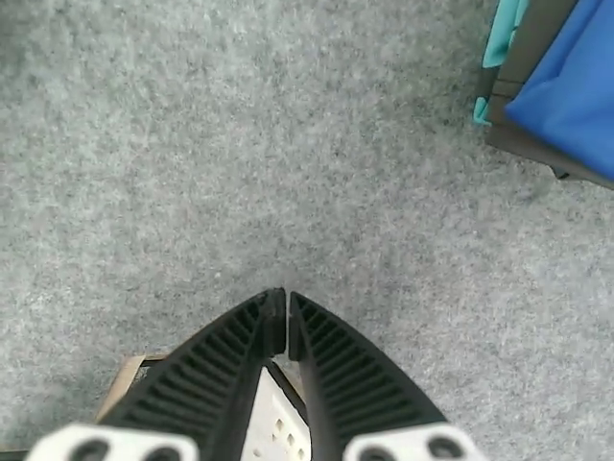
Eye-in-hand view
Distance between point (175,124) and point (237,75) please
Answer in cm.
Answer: 3.8
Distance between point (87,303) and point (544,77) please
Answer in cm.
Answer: 23.3
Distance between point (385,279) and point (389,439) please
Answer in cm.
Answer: 15.9
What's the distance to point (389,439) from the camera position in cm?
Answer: 7.6
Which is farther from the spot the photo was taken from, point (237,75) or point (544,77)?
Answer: point (237,75)
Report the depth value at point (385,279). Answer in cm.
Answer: 23.3
